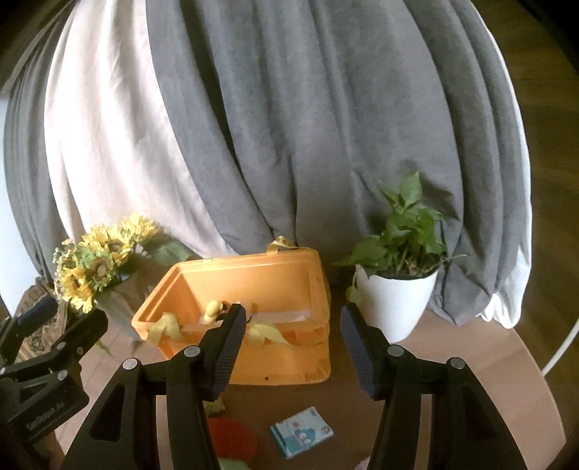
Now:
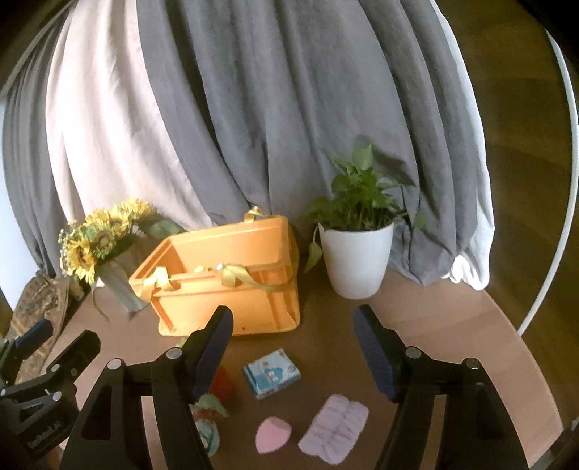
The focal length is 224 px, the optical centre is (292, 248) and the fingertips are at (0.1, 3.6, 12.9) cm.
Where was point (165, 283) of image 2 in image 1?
[175, 332]
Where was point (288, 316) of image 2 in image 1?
[318, 367]
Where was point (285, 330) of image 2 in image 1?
[315, 382]
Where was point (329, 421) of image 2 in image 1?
out of view
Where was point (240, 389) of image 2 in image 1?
[267, 452]
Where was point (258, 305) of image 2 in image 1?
[284, 354]
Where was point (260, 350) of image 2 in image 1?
[288, 408]
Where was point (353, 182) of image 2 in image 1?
[404, 221]
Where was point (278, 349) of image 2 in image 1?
[310, 407]
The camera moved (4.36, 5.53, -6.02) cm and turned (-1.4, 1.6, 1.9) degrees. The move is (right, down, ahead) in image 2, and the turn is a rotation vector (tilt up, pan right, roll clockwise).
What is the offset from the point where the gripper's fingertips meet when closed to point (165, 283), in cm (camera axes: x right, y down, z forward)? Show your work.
Match in image 1: (175, 332)
Lens distortion: too large to triangulate
Estimated depth ~ 30.2 cm
Right of the camera ~ -19.7 cm
Down from the camera ~ 5.4 cm
From the fingertips = (right, down, depth) - fingertips = (-19.7, 5.4, 30.2) - (0.1, 3.6, 12.9) = (-19.8, 1.8, 17.3) cm
If I closed now, would that point be between the fingertips? no
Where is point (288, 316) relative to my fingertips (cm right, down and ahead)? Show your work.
Match in image 1: (318, 367)
Lens distortion: too large to triangulate
Estimated depth ~ 36.4 cm
Right of the camera ~ -0.7 cm
Down from the camera ~ 11.3 cm
From the fingertips = (right, down, depth) - fingertips = (-0.7, 11.3, 36.4) - (0.1, 3.6, 12.9) = (-0.8, 7.7, 23.5) cm
If I closed now, would that point be between the fingertips? no
